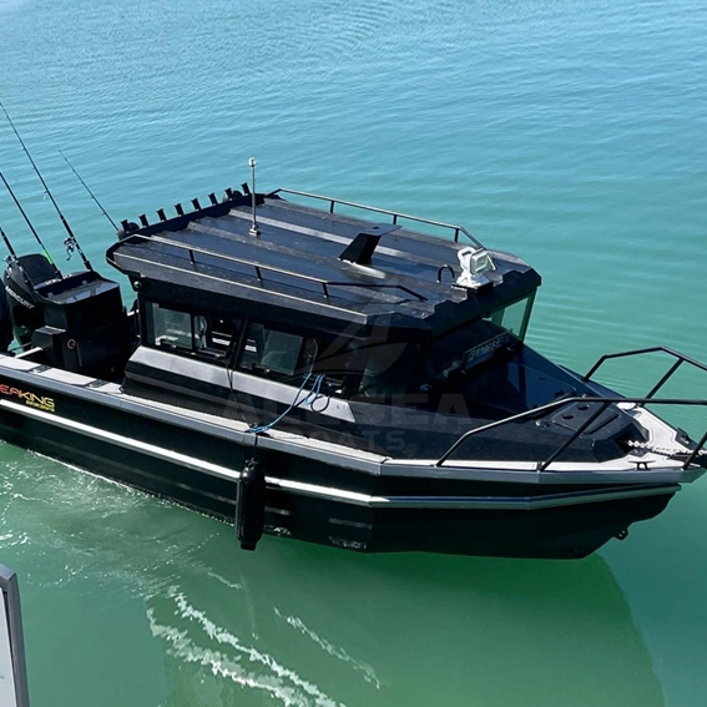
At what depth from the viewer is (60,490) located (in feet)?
31.5

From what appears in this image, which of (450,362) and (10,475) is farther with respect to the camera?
(10,475)

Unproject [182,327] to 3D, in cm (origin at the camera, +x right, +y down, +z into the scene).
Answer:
(-142, -22, 844)

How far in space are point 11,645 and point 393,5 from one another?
25.8 m

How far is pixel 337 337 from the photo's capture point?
762 centimetres

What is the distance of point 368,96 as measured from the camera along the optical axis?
844 inches

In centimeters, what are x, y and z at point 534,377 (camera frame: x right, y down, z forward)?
(148, 19, 835)

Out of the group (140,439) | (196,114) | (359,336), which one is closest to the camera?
(359,336)

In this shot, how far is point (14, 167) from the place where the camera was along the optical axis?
62.0 feet

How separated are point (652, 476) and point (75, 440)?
5191 millimetres

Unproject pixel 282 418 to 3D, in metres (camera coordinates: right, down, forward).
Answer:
(-0.56, 0.51, 7.94)

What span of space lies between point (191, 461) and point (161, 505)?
0.98 m

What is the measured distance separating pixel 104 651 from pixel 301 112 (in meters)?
14.8

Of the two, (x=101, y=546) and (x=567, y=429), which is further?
(x=101, y=546)

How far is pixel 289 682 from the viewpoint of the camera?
755 cm

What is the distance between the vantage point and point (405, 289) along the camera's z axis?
7.72 m

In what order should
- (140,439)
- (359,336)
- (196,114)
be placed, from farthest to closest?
(196,114) > (140,439) > (359,336)

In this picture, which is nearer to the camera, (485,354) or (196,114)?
(485,354)

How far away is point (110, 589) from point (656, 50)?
19453mm

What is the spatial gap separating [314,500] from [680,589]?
296 cm

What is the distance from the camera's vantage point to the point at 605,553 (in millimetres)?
8486

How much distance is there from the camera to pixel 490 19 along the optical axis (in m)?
26.1

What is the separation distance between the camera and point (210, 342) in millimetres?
8375
